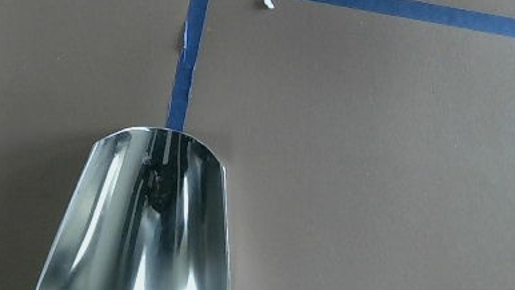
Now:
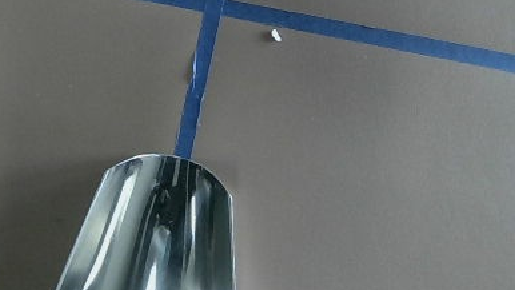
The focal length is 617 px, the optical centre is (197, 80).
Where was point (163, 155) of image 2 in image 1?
[154, 128]
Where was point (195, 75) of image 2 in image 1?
[186, 45]
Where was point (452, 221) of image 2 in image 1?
[453, 191]
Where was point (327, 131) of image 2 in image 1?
[323, 101]
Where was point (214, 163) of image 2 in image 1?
[206, 135]
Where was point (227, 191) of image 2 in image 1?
[220, 163]
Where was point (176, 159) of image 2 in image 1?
[168, 132]
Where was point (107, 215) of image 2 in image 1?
[96, 190]
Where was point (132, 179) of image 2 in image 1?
[121, 154]
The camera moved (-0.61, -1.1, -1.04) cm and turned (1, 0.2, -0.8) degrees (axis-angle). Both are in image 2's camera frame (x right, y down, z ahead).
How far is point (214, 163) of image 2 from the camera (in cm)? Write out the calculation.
In image 1: (206, 135)
Lens distortion: small
Corrected for the turn = (206, 135) rotated by (-1, -0.2, 0.8) degrees = (203, 146)
Parallax in y = 146 - 163 = -17 px
Pixels from centre = 146 - 80 = 66 px
Depth = (focal length * move down - pixels from centre * move ahead) / parallax = (617 * (-1.1) - 66 * (-1.04)) / (-17) = (-678.7 - (-68.64)) / (-17) = -610.06 / (-17) = 35.9 cm
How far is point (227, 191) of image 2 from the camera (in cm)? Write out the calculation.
In image 1: (220, 163)
Lens distortion: small
Corrected for the turn = (220, 163) rotated by (-1, -0.2, 0.8) degrees = (217, 174)
Parallax in y = 174 - 191 = -17 px
Pixels from centre = 174 - 80 = 94 px
Depth = (focal length * move down - pixels from centre * move ahead) / parallax = (617 * (-1.1) - 94 * (-1.04)) / (-17) = (-678.7 - (-97.76)) / (-17) = -580.94 / (-17) = 34.2 cm
